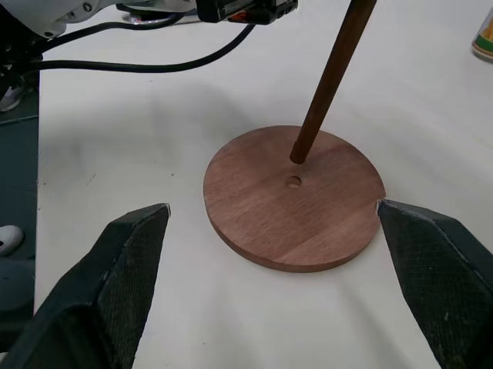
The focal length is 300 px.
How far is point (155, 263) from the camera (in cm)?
9.0
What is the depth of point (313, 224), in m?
0.212
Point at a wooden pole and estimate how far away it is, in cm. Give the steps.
Location: (329, 88)
Edges: (322, 76), (340, 83)
Size in the image = sqrt((340 - 322)^2 + (83 - 76)^2) = 19 px
Real size ≈ 1.1 cm
Depth = focal length * real size / size in the image = 300 * 1.1 / 19 = 17.4 cm
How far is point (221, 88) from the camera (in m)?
0.346
